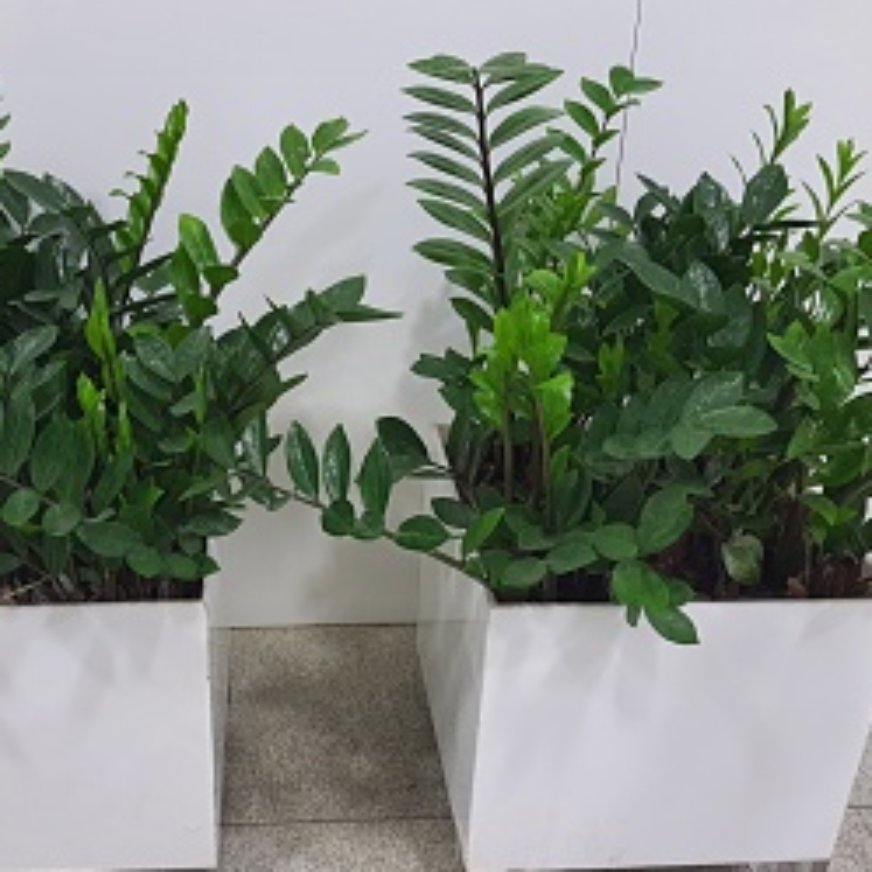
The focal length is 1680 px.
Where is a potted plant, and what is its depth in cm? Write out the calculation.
Pixel: (681, 471)
Edge pixels: (604, 863), (786, 99)
Size in the image = sqrt((786 - 604)^2 + (863 - 99)^2) = 785 px
Actual size: about 70.7 cm
Depth = focal length * actual size / size in the image = 1680 * 70.7 / 785 = 151.3 cm
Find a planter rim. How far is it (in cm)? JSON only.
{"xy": [698, 604], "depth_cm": 149.0}
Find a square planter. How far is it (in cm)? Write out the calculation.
Pixel: (649, 733)
Edge pixels: (439, 737), (866, 730)
Size in the image = sqrt((866 - 439)^2 + (737 - 730)^2) = 427 px
Actual size: about 39.5 cm
Depth = focal length * actual size / size in the image = 1680 * 39.5 / 427 = 155.4 cm
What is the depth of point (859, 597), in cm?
152.1
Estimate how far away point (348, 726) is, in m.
1.894
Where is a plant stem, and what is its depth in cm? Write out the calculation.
Pixel: (488, 194)
Edge pixels: (474, 71), (506, 306)
Size in the image = sqrt((506 - 474)^2 + (306 - 71)^2) = 237 px
Actual size: about 22.1 cm
Depth = focal length * actual size / size in the image = 1680 * 22.1 / 237 = 156.7 cm
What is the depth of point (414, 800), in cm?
178.3
